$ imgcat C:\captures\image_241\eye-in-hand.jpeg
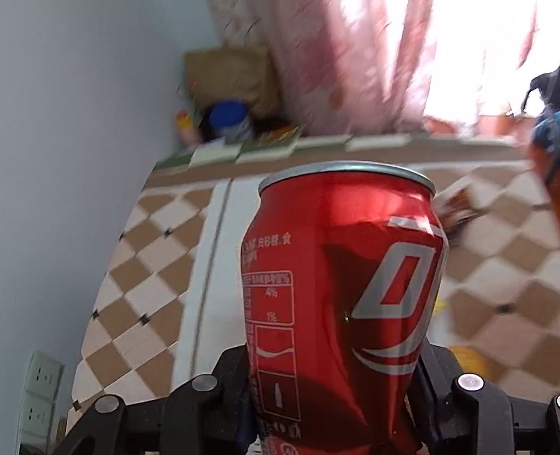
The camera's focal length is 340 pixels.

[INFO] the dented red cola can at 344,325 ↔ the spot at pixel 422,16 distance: 918 mm
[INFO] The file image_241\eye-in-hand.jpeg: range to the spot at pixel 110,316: 370 mm
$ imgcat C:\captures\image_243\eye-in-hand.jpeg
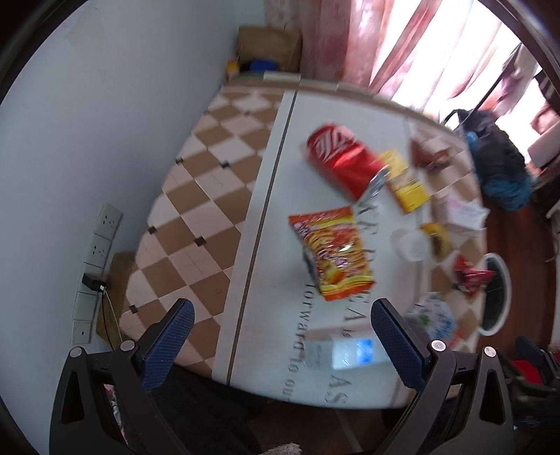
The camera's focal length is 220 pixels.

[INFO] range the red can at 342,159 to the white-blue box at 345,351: 214 mm
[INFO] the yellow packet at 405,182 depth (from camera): 272 mm
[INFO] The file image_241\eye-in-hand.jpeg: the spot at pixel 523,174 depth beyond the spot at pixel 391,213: 272 mm
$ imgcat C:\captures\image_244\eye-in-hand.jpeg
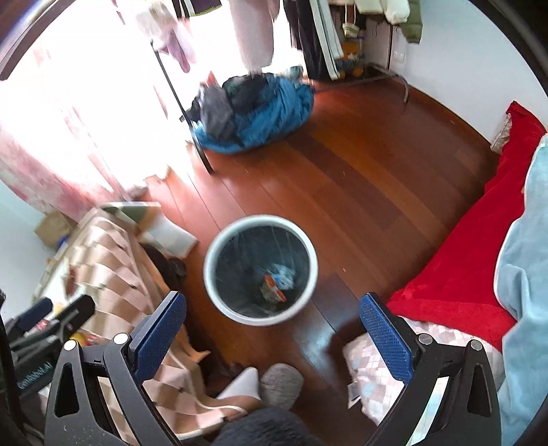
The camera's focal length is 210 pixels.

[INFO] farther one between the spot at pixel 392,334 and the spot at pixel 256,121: The spot at pixel 256,121
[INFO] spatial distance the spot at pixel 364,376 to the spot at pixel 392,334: 269 mm
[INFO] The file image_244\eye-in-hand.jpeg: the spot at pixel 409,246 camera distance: 658 mm
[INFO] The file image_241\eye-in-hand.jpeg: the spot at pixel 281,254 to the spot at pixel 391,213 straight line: 27 mm
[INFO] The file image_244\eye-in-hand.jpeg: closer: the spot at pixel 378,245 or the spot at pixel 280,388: The spot at pixel 280,388
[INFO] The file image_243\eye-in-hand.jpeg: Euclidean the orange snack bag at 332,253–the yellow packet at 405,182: 162 mm
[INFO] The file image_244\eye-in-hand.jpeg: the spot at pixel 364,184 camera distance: 797 mm
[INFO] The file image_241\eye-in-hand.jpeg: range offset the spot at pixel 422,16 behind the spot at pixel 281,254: 625 mm
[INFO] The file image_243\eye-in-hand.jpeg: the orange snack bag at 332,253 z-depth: 241 mm
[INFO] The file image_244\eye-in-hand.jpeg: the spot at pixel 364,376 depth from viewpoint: 249 mm
